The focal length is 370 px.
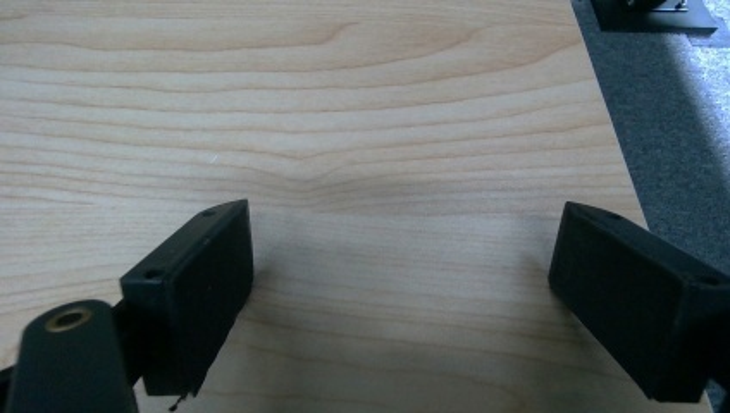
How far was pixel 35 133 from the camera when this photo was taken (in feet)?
0.41

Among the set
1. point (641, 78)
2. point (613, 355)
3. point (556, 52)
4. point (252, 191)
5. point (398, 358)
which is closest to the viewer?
point (613, 355)

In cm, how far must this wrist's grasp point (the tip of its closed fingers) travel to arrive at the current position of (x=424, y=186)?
1.8

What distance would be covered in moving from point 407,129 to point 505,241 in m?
0.05

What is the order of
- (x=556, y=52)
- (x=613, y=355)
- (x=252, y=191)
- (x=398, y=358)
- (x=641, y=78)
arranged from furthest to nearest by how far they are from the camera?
(x=641, y=78) → (x=556, y=52) → (x=252, y=191) → (x=398, y=358) → (x=613, y=355)

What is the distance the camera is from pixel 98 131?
125mm

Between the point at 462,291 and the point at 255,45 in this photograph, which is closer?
the point at 462,291

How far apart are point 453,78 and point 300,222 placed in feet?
0.25

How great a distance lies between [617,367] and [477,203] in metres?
0.05

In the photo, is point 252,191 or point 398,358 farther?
point 252,191

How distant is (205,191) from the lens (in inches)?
4.48

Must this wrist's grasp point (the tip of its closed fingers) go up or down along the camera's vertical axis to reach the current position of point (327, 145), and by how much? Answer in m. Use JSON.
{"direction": "up", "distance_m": 0.028}

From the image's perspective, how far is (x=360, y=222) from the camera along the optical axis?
0.359 feet

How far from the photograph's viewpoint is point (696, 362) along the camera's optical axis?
62 millimetres

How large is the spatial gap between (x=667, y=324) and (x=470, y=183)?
0.203 feet

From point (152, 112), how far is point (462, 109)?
4.21 inches

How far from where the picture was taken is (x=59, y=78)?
13.6cm

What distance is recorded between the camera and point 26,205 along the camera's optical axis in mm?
112

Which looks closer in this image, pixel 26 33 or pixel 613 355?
pixel 613 355

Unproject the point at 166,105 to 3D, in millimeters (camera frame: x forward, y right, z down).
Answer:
(130, -69, -35)

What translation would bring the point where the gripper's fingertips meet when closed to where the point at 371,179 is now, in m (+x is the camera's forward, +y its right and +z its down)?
(0.003, -0.007, -0.017)

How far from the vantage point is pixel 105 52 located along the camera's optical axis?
0.467 ft

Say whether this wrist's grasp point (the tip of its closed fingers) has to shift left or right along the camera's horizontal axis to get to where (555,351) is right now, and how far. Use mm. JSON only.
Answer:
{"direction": "right", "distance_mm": 40}

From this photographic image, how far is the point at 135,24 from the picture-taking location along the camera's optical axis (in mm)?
150

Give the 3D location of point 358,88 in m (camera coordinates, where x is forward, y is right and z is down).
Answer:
(0.133, -0.002, -0.042)

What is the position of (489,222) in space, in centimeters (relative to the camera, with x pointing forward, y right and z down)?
(10.9, 3.7, 0.4)
